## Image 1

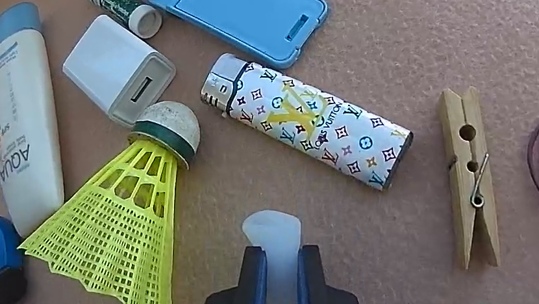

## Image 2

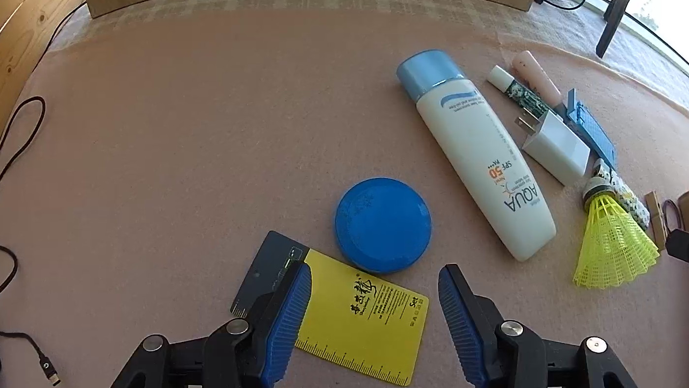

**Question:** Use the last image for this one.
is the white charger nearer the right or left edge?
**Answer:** right

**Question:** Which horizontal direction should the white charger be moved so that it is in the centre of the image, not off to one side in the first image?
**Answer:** right

